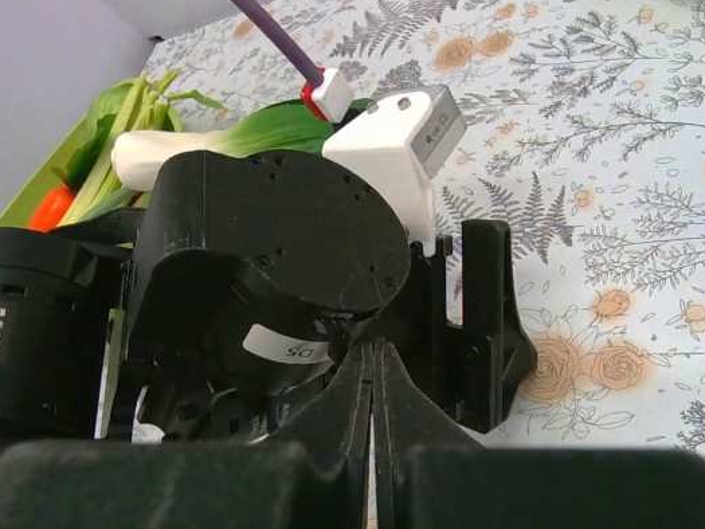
deeper of point <505, 22> and point <246, 407>: Point <505, 22>.
point <18, 147> depth from viewpoint: 797 mm.
camera-to-point <145, 36> distance: 949 mm.
point <245, 149> depth value: 463 mm.
point <650, 77> depth: 367 mm.
point <658, 242>–point <246, 407> distance: 265 mm.
